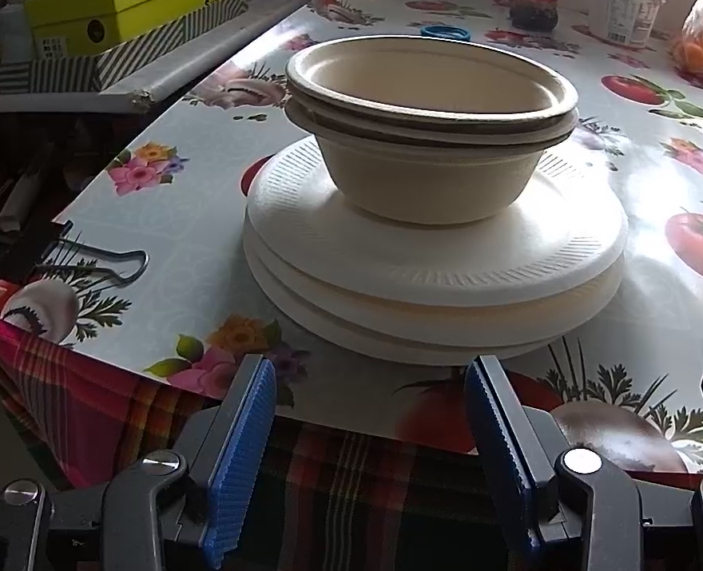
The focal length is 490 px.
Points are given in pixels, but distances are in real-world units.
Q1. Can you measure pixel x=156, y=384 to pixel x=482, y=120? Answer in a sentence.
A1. In the real scene, pixel x=156, y=384 and pixel x=482, y=120 are separated by 15.0 cm, point to point.

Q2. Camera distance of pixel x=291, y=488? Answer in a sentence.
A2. The camera sees pixel x=291, y=488 at a depth of 15.6 cm.

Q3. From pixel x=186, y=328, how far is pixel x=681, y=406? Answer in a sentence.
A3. Measured in 3D, the distance from pixel x=186, y=328 to pixel x=681, y=406 is 20.2 cm.

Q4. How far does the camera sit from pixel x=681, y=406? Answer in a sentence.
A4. Seen from the camera, pixel x=681, y=406 lies at a depth of 15.7 cm.

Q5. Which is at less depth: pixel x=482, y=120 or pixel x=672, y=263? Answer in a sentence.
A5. Between pixel x=482, y=120 and pixel x=672, y=263, the lens is nearest to pixel x=482, y=120.

